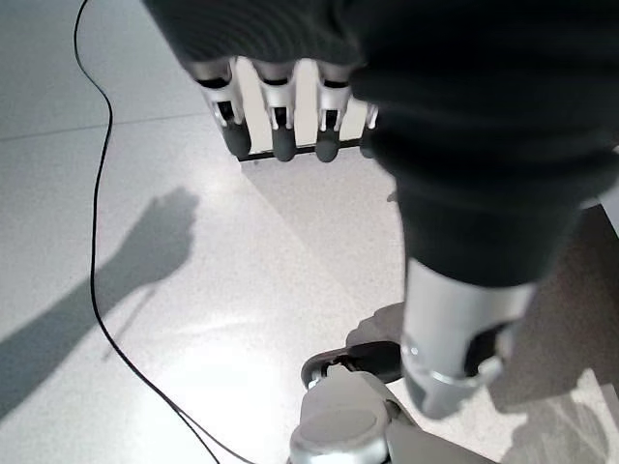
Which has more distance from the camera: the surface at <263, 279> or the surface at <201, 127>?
The surface at <201, 127>

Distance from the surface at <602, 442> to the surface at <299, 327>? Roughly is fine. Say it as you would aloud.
Fifty-four centimetres

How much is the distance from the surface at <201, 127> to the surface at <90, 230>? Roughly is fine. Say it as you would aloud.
Thirty-five centimetres

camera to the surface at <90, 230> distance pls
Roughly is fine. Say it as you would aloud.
Sixty-six centimetres

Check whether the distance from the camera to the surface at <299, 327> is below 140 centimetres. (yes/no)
Yes

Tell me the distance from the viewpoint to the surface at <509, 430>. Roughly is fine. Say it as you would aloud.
Fifty-one centimetres

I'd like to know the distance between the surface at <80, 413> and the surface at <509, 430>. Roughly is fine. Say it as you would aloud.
Seventy-seven centimetres

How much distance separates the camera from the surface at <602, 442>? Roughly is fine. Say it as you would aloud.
Forty-nine centimetres

